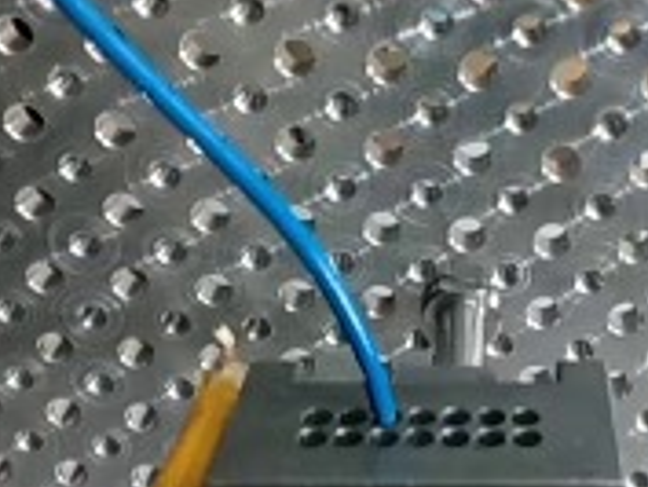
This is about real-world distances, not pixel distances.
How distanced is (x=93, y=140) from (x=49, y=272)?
4.0 cm

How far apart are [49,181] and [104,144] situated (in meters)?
0.017

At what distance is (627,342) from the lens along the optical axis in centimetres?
26.5

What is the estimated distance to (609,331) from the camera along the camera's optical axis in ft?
0.866

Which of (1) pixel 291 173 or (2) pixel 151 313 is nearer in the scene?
(1) pixel 291 173

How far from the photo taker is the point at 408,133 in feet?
0.813

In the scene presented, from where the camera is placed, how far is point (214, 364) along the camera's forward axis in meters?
0.286

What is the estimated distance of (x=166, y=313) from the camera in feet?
0.923

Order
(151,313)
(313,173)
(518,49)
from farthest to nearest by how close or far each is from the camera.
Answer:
(151,313), (313,173), (518,49)

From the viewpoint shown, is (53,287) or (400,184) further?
(53,287)

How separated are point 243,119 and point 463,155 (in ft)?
0.165

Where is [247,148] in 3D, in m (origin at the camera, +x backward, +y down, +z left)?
(-0.255, -0.022, 0.017)

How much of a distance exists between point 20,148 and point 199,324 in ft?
0.193

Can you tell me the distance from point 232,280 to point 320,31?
67 millimetres

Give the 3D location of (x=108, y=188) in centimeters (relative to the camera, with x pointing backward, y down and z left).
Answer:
(-26.5, -1.3, 5.0)

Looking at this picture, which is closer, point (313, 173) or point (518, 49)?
point (518, 49)

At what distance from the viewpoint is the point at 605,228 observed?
9.91 inches

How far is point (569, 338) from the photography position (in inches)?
10.50

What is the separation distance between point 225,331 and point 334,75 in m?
0.074

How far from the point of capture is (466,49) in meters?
0.237

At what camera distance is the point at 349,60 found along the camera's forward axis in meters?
0.242

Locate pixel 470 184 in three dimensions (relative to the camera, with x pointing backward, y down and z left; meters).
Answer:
(-0.251, -0.014, -0.034)

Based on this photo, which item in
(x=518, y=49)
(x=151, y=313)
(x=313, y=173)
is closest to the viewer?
(x=518, y=49)
